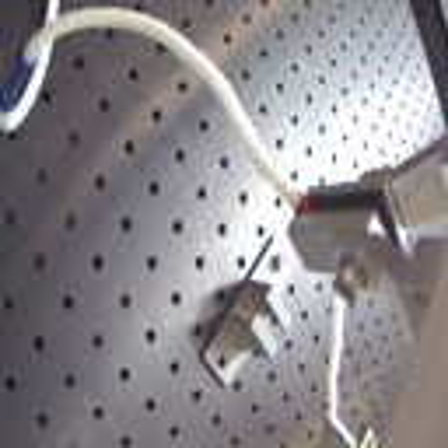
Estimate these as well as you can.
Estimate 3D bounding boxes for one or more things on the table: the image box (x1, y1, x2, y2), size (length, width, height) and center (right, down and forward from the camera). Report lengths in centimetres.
- gray metal bracket: [203, 234, 294, 385]; [9.9, 4.3, 2.9]; [3.2, 4.9, 26.2] cm

